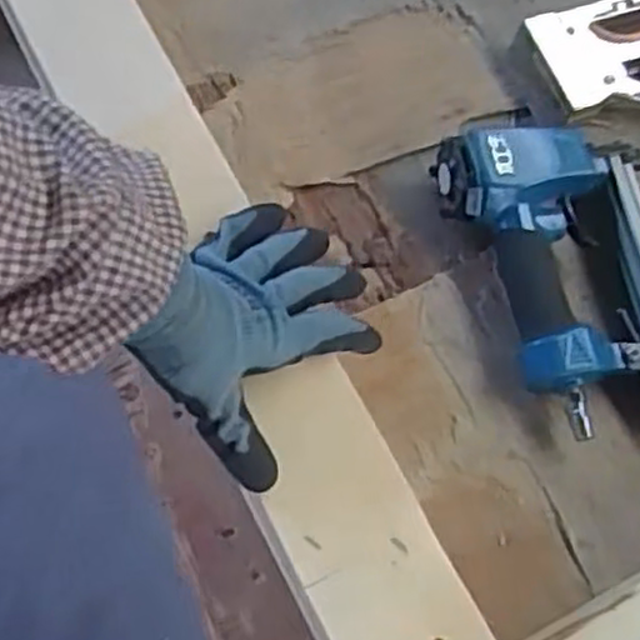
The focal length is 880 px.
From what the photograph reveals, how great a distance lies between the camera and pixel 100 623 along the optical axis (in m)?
1.055

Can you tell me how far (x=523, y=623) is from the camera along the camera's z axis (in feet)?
1.585

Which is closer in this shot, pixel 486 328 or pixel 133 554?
pixel 486 328

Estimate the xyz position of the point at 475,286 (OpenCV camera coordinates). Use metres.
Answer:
(0.101, -0.021, 0.573)

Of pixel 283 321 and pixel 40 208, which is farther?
pixel 283 321

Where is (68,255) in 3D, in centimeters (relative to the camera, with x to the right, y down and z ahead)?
(-9.1, -2.3, 31.8)

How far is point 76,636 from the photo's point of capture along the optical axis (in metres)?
1.047

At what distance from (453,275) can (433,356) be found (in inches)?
2.38

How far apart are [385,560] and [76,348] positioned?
0.189m

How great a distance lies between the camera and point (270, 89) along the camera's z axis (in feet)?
2.017

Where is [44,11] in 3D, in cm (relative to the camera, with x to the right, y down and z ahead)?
(-17.8, -19.9, 57.3)

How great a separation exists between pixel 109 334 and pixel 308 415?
143mm

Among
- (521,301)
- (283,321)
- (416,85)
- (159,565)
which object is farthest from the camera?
(159,565)

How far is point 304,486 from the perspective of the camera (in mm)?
441

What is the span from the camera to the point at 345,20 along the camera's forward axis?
64.8 centimetres

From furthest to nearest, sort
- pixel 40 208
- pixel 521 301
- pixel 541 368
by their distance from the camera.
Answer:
pixel 521 301 > pixel 541 368 > pixel 40 208

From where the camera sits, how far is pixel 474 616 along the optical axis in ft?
1.385

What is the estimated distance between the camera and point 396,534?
0.434 m

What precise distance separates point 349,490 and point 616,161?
0.292 m

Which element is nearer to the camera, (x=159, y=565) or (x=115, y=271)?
(x=115, y=271)

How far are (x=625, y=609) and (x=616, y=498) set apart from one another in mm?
87

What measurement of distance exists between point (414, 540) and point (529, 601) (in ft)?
0.332

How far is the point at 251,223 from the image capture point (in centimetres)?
48.6
